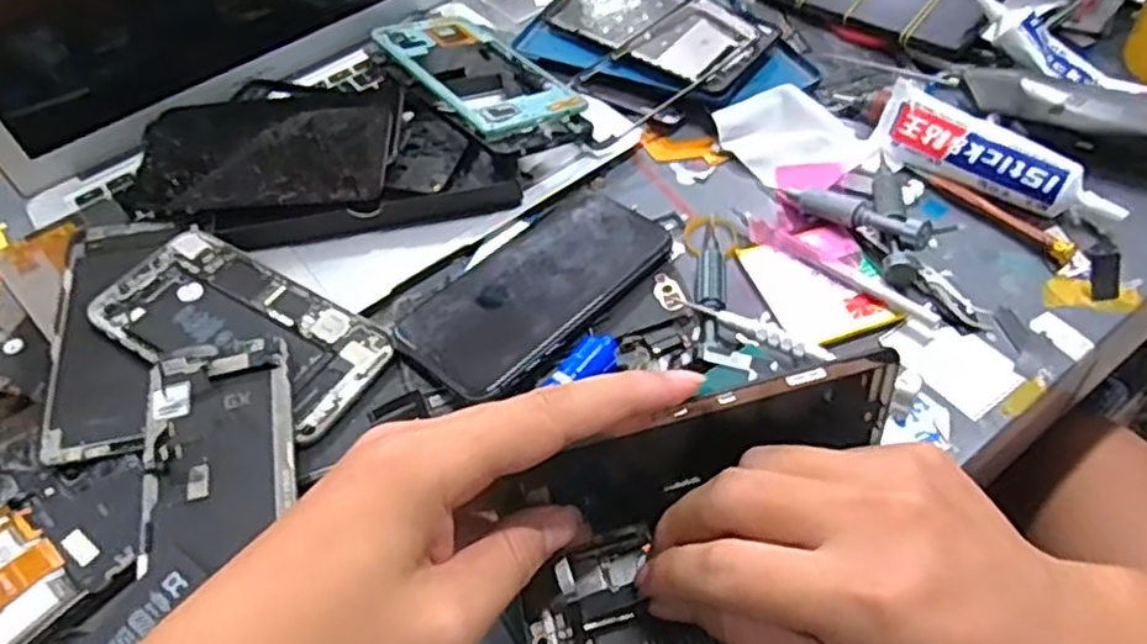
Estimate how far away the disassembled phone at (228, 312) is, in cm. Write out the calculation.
Edges: (129, 269), (361, 396)
Actual size across the view: about 13.6 cm
Size in the image = sqrt((361 - 129)^2 + (396 - 269)^2) = 264 px
Focal length: about 810 px
Distance = focal length * actual size / size in the image = 810 * 13.6 / 264 = 41.7 cm
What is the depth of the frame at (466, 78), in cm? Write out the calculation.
Edges: (371, 33), (586, 106)
Actual size across the view: about 15.2 cm
Size in the image = sqrt((586 - 371)^2 + (106 - 33)^2) = 227 px
Distance = focal length * actual size / size in the image = 810 * 15.2 / 227 = 54.2 cm
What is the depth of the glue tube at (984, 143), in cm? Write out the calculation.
Edges: (884, 105), (1123, 220)
Actual size across the view: about 15.0 cm
Size in the image = sqrt((1123 - 884)^2 + (220 - 105)^2) = 265 px
Distance = focal length * actual size / size in the image = 810 * 15.0 / 265 = 45.8 cm
